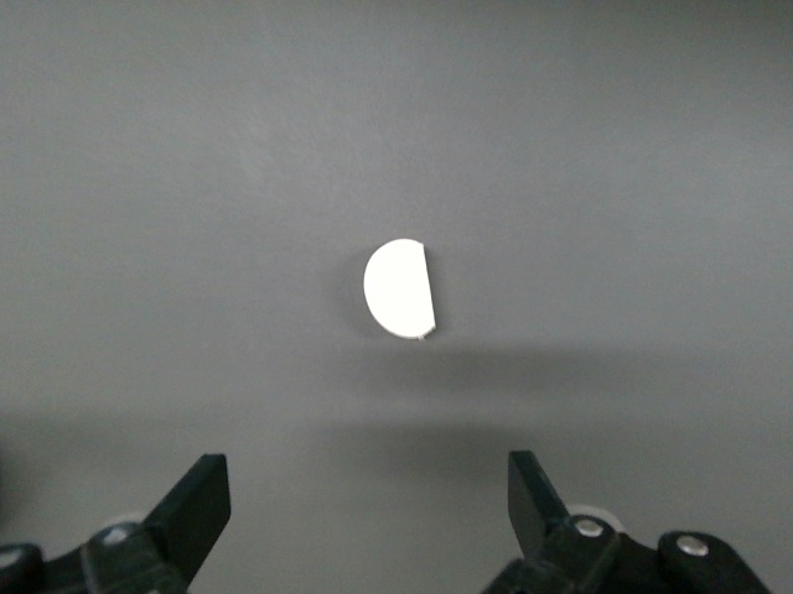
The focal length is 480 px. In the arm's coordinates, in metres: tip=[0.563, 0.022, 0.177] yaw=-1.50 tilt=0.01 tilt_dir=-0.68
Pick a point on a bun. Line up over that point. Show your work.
Bun: at (398, 291)
Where the gripper would land: (384, 370)
Gap right in the picture ≈ 0.011 m
Gap up in the picture ≈ 0.057 m
Picture right, in the arm's axes = (cos(yaw), sin(yaw)) = (cos(-1.50), sin(-1.50)) = (0.071, -0.997)
Picture up, in the arm's axes = (-sin(yaw), cos(yaw)) = (0.997, 0.071)
Move = gap right × picture right + gap up × picture up = 0.011 × (0.071, -0.997) + 0.057 × (0.997, 0.071) = (0.058, -0.007) m
New position = tip + move = (0.563, 0.022) + (0.058, -0.007) = (0.621, 0.015) m
Distance to move = √(0.058² + (-0.007)²) = 0.058 m
Already lined up (within 0.02 m)? 0.058 ≥ 0.02, so no
